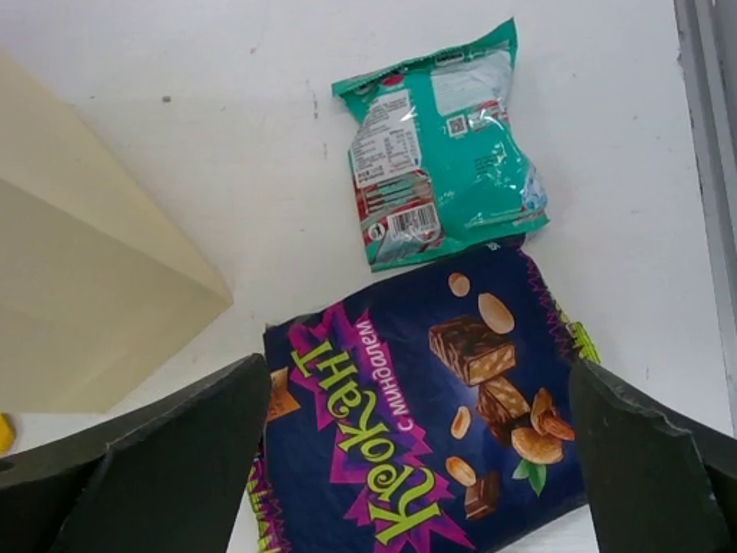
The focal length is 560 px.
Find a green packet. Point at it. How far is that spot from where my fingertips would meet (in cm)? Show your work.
Where the fingertips would meet: pixel (417, 372), depth ≈ 14.9 cm
Green packet: pixel (443, 175), depth ≈ 37.4 cm
Ahead = object depth - fingertip depth = 37.4 - 14.9 = 22.5 cm
Right of the fingertips ≈ 0.7 cm
Down from the fingertips ≈ -10.6 cm
Straight-line distance = √(ahead² + right² + down²) = √(22.5² + 0.7² + (-10.6)²) = 24.9 cm
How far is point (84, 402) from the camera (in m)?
0.345
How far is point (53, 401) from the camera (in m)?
0.320
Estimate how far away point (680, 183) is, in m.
0.403
